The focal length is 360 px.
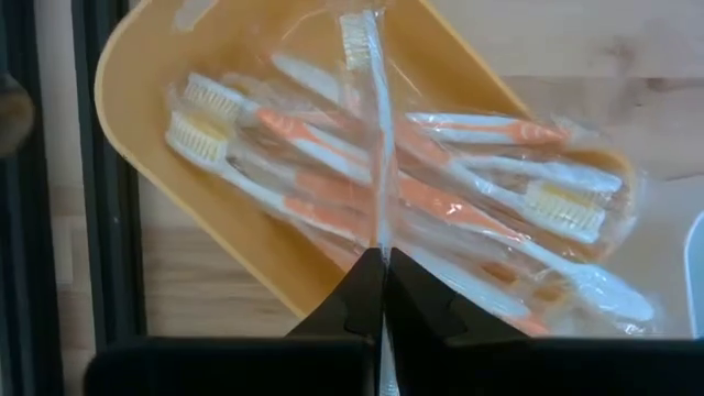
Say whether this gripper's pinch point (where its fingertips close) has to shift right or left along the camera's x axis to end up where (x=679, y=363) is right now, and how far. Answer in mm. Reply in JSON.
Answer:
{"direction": "right", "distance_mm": 22}

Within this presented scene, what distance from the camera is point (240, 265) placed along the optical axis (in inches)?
8.88

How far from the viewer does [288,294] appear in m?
0.15

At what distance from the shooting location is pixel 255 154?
6.71 inches

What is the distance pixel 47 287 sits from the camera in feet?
0.69

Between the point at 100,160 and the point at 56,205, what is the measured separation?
0.05 m

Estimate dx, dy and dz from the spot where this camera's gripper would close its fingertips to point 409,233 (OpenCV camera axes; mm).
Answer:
(16, -4, 57)

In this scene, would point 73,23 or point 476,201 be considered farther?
point 73,23

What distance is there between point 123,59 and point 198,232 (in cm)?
11.3

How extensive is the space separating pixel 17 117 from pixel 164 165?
117mm

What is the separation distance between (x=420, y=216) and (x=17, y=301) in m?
0.23

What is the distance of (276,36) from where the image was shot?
20.0 centimetres

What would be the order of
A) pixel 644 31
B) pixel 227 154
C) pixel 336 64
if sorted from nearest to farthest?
1. pixel 227 154
2. pixel 336 64
3. pixel 644 31

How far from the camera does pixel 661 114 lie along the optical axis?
8.89 inches

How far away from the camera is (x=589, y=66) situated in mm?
221

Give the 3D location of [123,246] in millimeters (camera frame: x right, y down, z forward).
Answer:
(-136, 27, 208)

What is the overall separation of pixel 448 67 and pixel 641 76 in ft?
0.47

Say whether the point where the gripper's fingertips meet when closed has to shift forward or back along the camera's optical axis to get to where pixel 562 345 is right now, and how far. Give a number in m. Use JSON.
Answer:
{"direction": "back", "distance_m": 0.075}

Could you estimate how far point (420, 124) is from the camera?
17.3 cm

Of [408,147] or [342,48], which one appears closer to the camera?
[408,147]

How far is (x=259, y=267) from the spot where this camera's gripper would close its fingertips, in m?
0.06

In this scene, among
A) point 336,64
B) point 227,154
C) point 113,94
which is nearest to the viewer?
point 113,94

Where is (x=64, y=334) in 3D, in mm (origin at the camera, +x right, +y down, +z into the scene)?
(-182, 84, 221)

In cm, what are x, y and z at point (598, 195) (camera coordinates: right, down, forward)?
(10.1, -0.3, 14.6)

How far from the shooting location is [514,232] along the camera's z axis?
6.07 inches

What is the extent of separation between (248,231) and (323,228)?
0.116 ft
